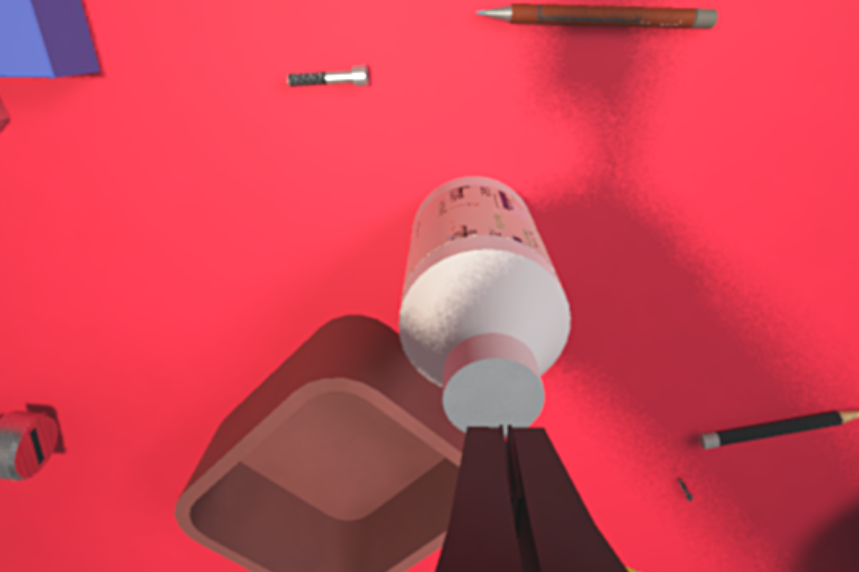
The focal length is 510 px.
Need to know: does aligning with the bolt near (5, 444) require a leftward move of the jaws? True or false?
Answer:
true
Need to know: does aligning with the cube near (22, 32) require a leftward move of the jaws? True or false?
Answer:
true
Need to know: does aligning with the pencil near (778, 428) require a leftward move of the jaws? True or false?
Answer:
false
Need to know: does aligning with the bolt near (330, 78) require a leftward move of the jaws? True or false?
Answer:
true
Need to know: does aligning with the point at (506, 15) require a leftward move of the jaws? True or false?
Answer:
false
